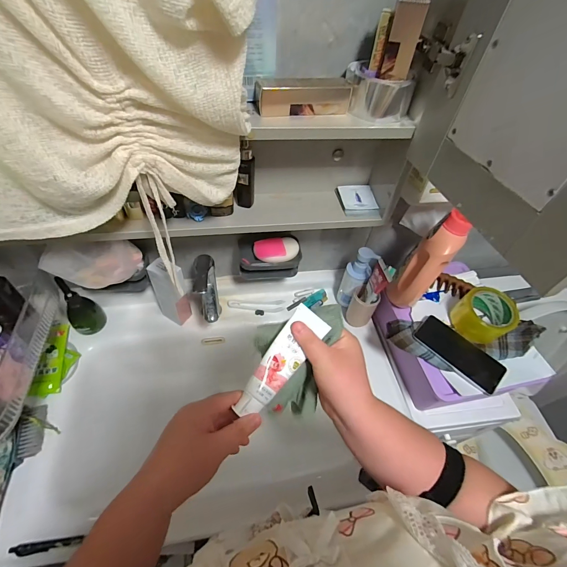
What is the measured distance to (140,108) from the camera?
31.5 centimetres

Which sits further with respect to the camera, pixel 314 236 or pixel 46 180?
pixel 314 236

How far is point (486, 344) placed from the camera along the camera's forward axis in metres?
0.636

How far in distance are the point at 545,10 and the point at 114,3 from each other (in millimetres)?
364

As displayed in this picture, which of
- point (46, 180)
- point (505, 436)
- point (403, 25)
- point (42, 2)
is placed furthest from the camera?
point (505, 436)

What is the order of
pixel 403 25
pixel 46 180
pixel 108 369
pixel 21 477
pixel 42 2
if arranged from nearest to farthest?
pixel 42 2 < pixel 46 180 < pixel 403 25 < pixel 21 477 < pixel 108 369

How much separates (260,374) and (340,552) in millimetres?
154

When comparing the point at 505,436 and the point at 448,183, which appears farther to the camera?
the point at 505,436

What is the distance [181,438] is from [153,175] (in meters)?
0.293

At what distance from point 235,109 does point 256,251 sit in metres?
0.344

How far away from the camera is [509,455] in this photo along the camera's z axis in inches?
43.44

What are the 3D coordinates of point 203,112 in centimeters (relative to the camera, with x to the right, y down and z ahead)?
(-8.2, -17.4, 31.1)

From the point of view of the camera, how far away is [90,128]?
1.020 ft

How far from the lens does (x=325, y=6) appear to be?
40.1cm

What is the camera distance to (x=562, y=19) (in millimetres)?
261

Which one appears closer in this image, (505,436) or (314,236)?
(314,236)

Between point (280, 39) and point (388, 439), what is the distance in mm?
511

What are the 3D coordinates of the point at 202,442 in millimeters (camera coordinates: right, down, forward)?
(-73, 143, 279)

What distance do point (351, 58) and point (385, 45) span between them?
2.57 inches

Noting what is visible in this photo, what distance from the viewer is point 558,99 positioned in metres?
0.270

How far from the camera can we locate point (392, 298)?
26.50 inches

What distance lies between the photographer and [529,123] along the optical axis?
296 millimetres

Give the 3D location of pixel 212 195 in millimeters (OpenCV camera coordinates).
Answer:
(-100, -123, 429)
